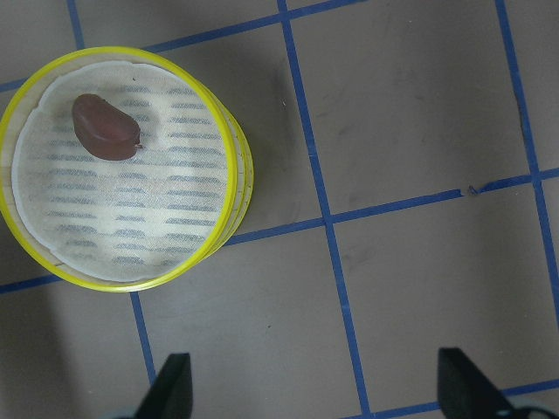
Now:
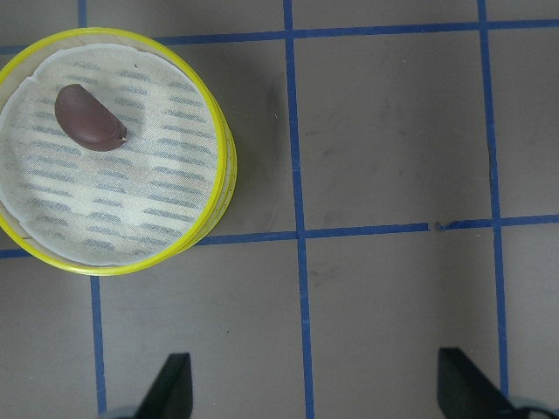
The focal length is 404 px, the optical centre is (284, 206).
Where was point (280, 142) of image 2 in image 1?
[292, 129]
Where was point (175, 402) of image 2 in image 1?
on the gripper
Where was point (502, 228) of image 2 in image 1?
[543, 182]
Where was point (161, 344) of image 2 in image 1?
[206, 346]
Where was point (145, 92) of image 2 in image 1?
[147, 104]
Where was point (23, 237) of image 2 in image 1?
[55, 264]
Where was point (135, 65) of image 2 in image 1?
[133, 79]
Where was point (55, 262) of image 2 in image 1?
[88, 284]
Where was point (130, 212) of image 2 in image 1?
[152, 224]
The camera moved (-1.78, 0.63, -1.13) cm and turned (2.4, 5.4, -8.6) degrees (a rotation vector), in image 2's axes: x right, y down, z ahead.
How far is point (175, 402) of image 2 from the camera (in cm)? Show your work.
Same point in image 1: it moves with the camera, so can't triangulate
Estimated depth ≈ 12.3 cm
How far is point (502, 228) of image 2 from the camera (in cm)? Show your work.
Same point in image 1: (543, 182)
Lens distortion: small
Without the rotation = (543, 182) rotated by (-2.4, -5.4, 8.6) degrees = (492, 234)
Disparity in x = 492 − 502 = -10 px
Pixels from centre = 492 − 284 = 208 px
Depth = (focal length × move right − pixels from centre × move ahead) ÷ disparity = (404 × (-1.78) − 208 × (-1.13)) ÷ (-10) = (-719.12 − (-235.04)) ÷ (-10) = -484.08 ÷ (-10) = 48.4 cm
